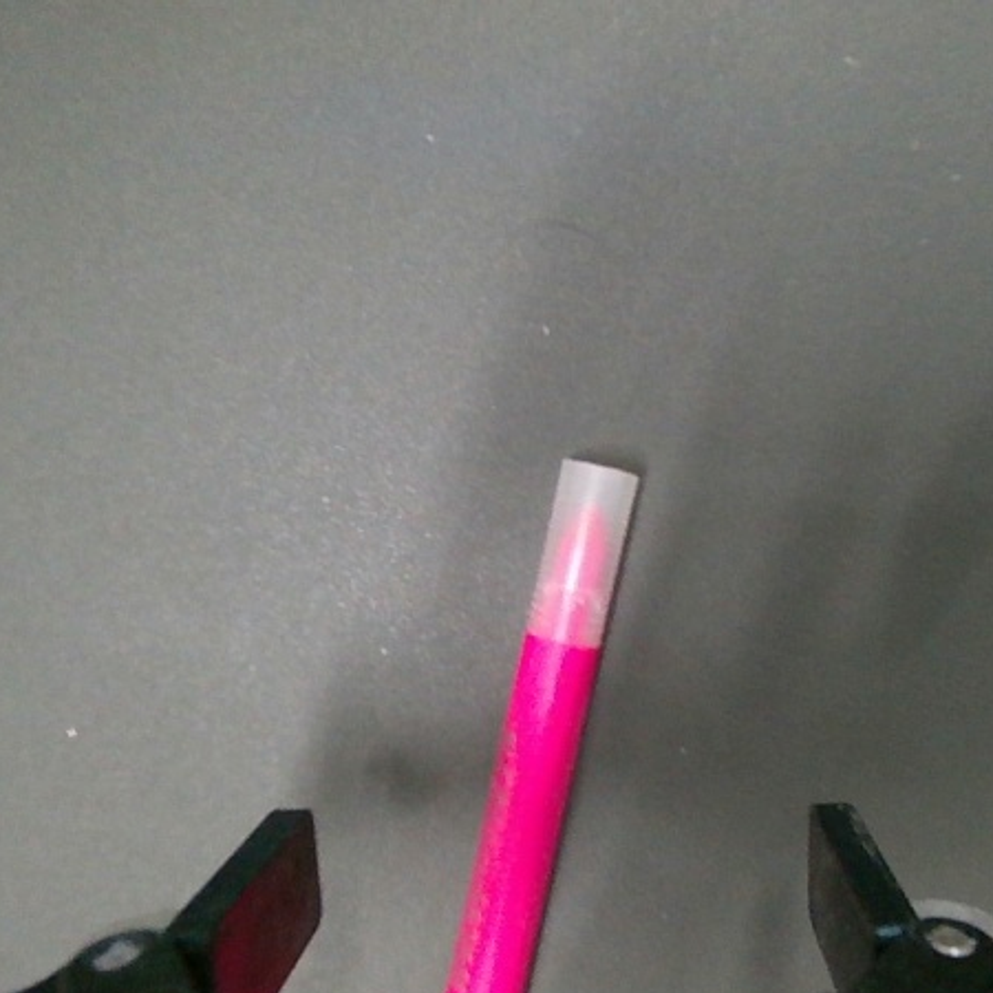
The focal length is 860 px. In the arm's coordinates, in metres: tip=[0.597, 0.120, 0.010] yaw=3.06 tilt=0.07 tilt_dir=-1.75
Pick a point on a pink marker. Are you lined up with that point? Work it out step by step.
Pink marker: at (537, 784)
Spot straight below the gripper: (570, 840)
Gap right in the image ≈ -0.006 m
Gap up in the image ≈ 0.015 m
Image right, in the arm's axes = (cos(yaw), sin(yaw)) = (cos(3.06), sin(3.06)) = (-0.997, 0.082)
Image up, in the arm's axes = (-sin(yaw), cos(yaw)) = (-0.082, -0.997)
Move = gap right × image right + gap up × image up = -0.006 × (-0.997, 0.082) + 0.015 × (-0.082, -0.997) = (0.005, -0.015) m
Target = tip + move = (0.597, 0.120) + (0.005, -0.015) = (0.602, 0.105) m
Distance to move = √(0.005² + (-0.015)²) = 0.016 m
Lined up (within 0.02 m)? 0.016 < 0.02, so yes
